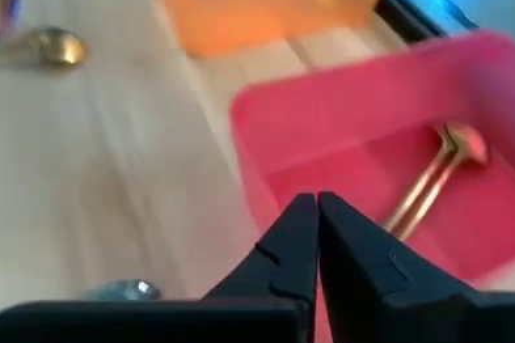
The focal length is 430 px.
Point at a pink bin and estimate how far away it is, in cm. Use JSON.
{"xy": [480, 182], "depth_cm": 27.0}
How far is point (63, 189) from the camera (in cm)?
24.5
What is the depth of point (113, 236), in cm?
22.9
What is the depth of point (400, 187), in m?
0.263
